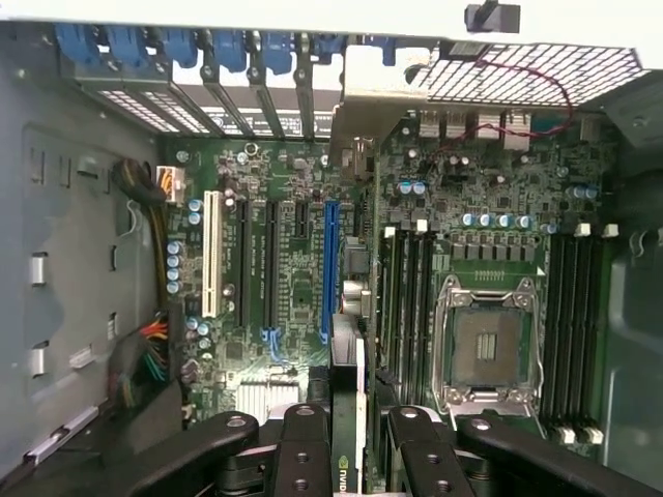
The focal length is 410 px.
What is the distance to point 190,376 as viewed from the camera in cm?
28.7

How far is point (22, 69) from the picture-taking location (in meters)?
0.154

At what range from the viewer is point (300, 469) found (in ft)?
0.258

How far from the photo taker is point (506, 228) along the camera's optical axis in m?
0.293

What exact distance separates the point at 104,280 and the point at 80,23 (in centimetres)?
13.1

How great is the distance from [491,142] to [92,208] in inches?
9.98

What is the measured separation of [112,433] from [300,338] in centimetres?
13.2

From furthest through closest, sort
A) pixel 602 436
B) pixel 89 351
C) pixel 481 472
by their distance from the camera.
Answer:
1. pixel 602 436
2. pixel 89 351
3. pixel 481 472

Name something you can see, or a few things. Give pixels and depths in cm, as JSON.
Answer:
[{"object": "motherboard", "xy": [280, 312], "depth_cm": 29.2}, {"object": "gpu", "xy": [349, 399], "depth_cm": 12.4}]

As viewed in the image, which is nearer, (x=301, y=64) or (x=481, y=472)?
(x=481, y=472)

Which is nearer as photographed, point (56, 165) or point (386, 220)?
point (56, 165)

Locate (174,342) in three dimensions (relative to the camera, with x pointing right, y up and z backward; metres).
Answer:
(-0.105, -0.060, -0.274)

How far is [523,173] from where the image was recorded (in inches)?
11.48

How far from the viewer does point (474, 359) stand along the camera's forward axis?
296 millimetres

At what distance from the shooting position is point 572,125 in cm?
28.0

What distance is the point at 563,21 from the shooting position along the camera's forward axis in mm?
139

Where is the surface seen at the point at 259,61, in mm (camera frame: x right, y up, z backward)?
(-31, 82, -174)

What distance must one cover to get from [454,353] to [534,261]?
0.089 m
